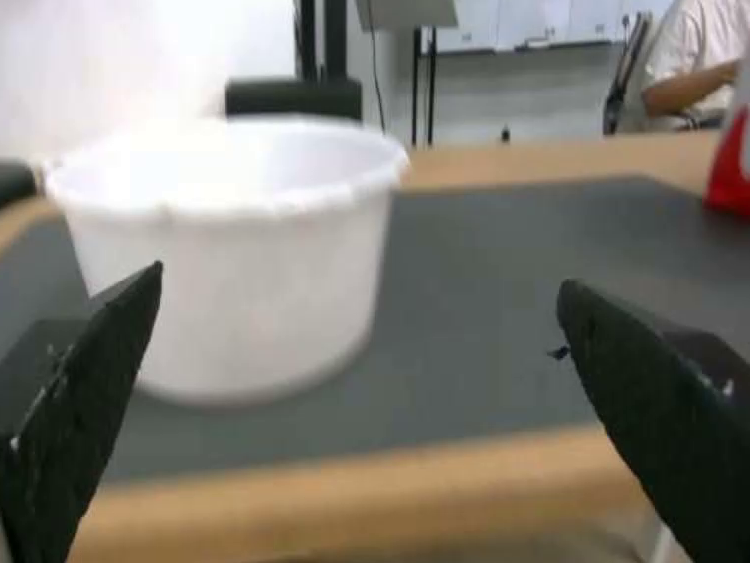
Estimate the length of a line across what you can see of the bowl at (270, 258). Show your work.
Actual size ≈ 18.8 cm
Opposite edges: (81, 266), (384, 254)
Size in the image = sqrt((384 - 81)^2 + (266 - 254)^2) = 303 px
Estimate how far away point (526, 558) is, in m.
1.160
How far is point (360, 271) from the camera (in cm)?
30.9
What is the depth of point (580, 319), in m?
0.111
